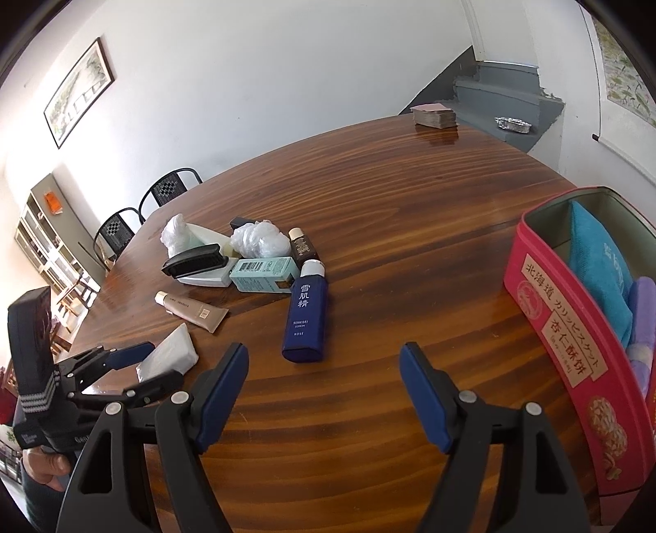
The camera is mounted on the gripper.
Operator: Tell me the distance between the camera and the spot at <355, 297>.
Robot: About 0.204 m.
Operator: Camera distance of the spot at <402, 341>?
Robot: It's 0.165 m away.
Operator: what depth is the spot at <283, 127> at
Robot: About 1.578 m.
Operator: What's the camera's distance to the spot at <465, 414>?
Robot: Close to 0.065 m.
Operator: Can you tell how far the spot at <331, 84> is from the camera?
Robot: About 1.356 m from the camera.
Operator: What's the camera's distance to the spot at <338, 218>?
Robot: The camera is 0.293 m from the spot at <338, 218>.
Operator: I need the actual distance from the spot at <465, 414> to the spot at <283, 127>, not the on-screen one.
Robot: I get 1.938 m.
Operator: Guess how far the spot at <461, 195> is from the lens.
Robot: Roughly 0.258 m.
